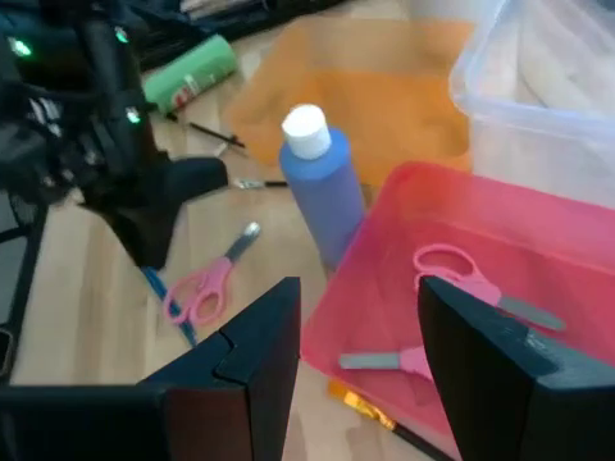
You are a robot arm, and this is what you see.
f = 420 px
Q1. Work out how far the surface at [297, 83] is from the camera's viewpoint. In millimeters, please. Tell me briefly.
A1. Around 529mm.

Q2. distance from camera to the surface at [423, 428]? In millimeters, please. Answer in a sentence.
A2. The camera is 293mm from the surface at [423, 428].

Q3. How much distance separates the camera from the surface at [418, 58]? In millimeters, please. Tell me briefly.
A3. Roughly 489mm from the viewpoint.

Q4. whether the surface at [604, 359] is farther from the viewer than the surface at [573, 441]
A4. yes

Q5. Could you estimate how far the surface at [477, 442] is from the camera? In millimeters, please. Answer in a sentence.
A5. I'd say 75mm.

